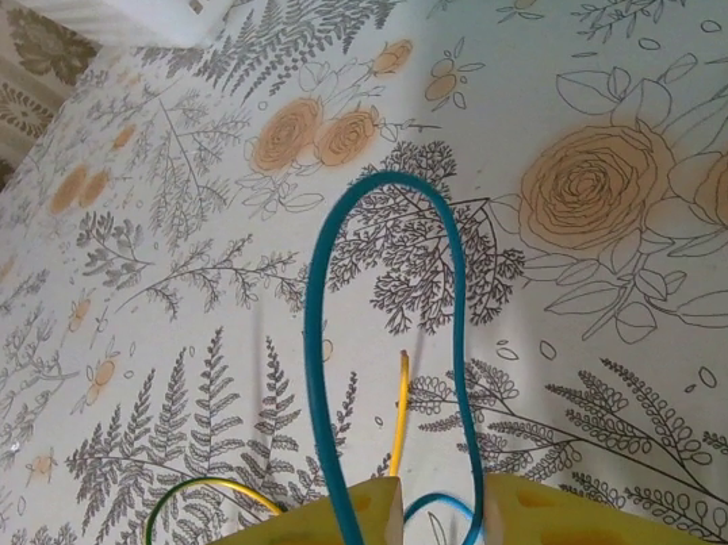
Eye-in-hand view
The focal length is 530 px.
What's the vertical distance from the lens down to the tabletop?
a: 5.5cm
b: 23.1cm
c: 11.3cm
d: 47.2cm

c

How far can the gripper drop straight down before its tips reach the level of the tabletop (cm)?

2.7cm

